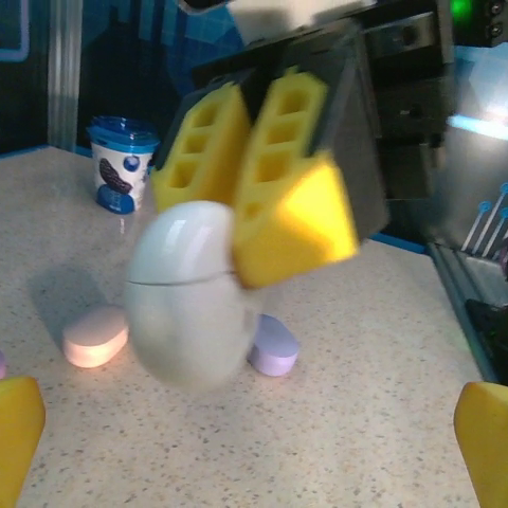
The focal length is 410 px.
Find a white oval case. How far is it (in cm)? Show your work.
Location: (184, 296)
Edge pixels: (172, 207), (208, 389)
Span in pixels = √((208 − 172)² + (389 − 207)²) = 186 px
Real span ≈ 4.4 cm
Depth = focal length × real span / span in pixels = 410 × 4.4 / 186 = 9.7 cm
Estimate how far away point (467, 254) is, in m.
0.722
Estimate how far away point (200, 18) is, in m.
0.687
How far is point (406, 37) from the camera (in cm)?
13.0
